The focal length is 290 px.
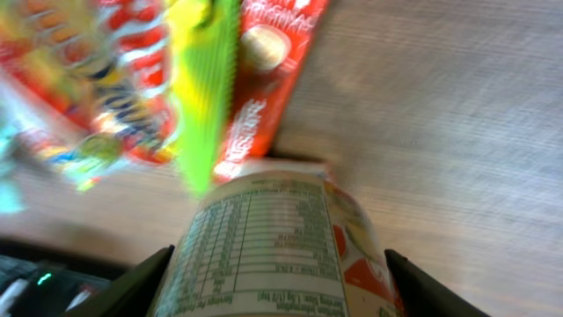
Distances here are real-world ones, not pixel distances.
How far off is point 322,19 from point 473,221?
0.516 ft

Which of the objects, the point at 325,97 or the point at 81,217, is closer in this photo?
the point at 325,97

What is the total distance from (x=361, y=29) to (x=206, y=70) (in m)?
0.065

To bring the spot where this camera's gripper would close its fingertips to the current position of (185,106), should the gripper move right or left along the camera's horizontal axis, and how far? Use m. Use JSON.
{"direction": "left", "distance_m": 0.040}

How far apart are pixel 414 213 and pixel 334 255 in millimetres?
141

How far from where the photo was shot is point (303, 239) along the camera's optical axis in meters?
0.068

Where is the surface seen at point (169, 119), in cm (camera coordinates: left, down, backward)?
(4.9, -1.7, -12.6)

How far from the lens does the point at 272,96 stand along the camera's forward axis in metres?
0.133

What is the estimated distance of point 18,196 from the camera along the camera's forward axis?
0.242 m

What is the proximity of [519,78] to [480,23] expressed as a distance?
0.101 ft

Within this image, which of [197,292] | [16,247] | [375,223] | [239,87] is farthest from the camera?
[16,247]

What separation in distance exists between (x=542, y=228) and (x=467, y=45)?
0.449 ft

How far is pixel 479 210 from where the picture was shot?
171mm

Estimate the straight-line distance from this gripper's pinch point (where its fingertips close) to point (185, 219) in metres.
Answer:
0.181

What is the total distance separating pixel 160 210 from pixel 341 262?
0.221m

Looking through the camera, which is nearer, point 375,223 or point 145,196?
point 375,223

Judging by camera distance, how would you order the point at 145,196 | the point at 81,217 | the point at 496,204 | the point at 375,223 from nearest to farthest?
the point at 496,204 < the point at 375,223 < the point at 145,196 < the point at 81,217

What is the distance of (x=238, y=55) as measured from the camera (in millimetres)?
117

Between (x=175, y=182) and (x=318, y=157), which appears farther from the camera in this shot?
(x=175, y=182)

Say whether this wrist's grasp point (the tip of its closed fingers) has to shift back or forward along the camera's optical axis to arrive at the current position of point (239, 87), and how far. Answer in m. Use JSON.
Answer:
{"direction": "forward", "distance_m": 0.033}

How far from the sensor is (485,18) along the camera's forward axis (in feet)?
0.339

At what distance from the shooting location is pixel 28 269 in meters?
0.360

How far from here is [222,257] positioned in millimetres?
66

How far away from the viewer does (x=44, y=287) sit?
354 mm

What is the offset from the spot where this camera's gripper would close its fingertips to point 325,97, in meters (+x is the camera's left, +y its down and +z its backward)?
(-0.023, -0.064, -0.044)

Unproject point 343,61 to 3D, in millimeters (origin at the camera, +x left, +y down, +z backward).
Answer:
(-28, -42, -124)

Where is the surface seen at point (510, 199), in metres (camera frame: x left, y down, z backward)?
(-0.131, 0.024, -0.160)
